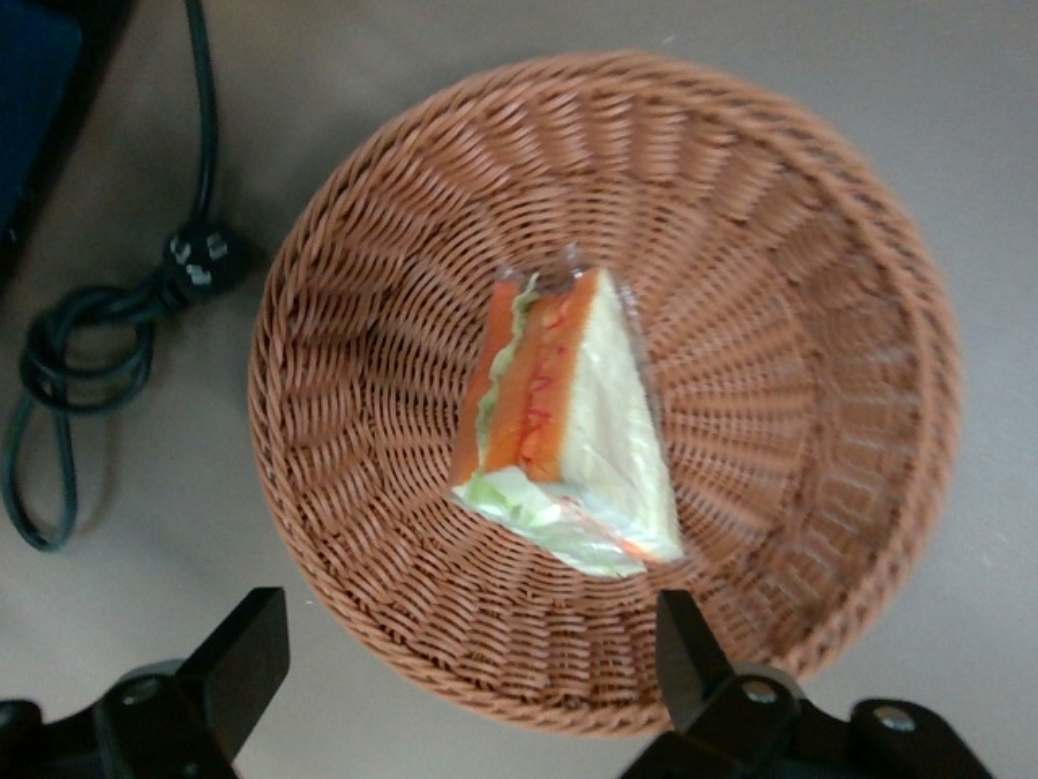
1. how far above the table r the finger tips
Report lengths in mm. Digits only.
163
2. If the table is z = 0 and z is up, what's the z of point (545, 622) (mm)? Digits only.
20
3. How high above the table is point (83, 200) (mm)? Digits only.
0
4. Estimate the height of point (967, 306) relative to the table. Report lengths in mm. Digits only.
0
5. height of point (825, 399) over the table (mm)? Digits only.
17
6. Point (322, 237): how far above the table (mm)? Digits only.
56
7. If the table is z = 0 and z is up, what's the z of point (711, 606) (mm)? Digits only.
24
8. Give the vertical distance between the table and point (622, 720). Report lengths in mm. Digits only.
55
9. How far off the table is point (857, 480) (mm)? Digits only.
35
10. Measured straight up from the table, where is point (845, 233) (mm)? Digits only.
48
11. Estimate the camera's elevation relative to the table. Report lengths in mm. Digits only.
308
